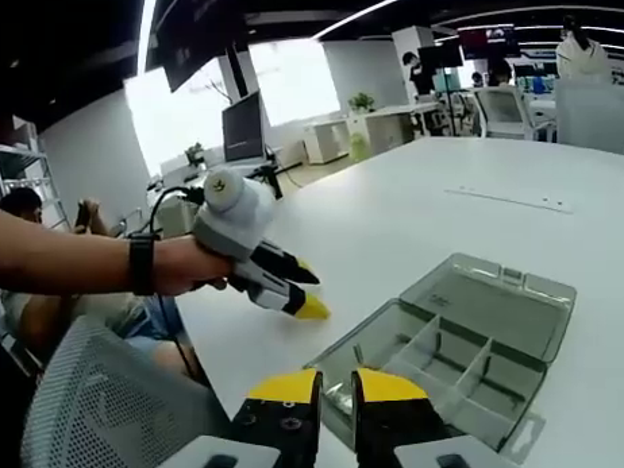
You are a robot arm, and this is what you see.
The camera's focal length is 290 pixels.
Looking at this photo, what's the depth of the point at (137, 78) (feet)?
12 feet
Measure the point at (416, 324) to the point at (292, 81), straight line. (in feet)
19 feet
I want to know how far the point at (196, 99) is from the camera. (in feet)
14 feet
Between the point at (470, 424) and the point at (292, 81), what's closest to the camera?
the point at (470, 424)
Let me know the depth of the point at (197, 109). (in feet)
14 feet
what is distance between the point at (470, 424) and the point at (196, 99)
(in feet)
17 feet
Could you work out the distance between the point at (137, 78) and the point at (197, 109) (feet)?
4 feet
